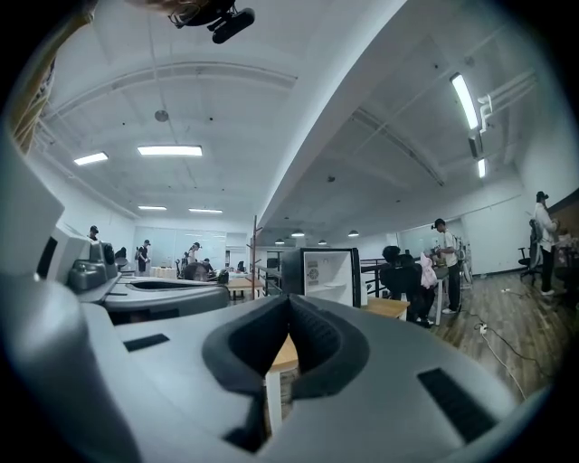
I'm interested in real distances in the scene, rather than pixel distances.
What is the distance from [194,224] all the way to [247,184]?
2890 millimetres

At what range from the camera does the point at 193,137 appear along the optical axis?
210.8 cm

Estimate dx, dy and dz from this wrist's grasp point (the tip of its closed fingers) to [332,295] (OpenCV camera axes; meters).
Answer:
(0.332, 0.452, 0.860)

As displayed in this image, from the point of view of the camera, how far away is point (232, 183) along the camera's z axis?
153.51 inches

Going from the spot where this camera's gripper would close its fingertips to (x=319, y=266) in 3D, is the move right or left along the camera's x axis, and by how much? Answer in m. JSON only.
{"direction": "right", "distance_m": 0.235}

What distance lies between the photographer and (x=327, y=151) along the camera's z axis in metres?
2.631

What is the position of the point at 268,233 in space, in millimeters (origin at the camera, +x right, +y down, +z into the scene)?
(-1004, 190, 6215)

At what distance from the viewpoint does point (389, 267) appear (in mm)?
1521

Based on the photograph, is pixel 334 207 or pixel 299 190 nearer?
pixel 299 190

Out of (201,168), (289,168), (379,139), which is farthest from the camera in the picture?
(201,168)

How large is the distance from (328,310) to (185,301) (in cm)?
10.1

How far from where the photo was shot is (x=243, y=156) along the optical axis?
9.486 ft

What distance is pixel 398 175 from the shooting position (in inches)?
123.06

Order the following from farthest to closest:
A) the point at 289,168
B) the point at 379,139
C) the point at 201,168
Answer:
the point at 201,168
the point at 379,139
the point at 289,168

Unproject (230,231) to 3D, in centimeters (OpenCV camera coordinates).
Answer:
(-246.5, 9.6, 536.2)

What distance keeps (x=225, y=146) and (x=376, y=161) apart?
3470 millimetres

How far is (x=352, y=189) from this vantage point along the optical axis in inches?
154.78

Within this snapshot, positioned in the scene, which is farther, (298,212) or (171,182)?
(298,212)

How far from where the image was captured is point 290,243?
6.424 metres

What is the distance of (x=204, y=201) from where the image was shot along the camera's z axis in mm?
4813

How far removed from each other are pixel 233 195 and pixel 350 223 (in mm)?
4992

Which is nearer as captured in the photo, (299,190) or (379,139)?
(379,139)

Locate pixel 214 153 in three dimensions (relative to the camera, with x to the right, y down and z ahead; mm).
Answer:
(-1726, -1756, 2669)

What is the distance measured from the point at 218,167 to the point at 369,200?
4.905 m

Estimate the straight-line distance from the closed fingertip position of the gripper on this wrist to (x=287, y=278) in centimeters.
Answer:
87.6

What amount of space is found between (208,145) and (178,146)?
103.0 centimetres

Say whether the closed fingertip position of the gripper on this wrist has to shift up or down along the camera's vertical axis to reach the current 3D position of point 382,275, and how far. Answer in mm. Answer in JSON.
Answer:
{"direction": "down", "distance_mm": 589}
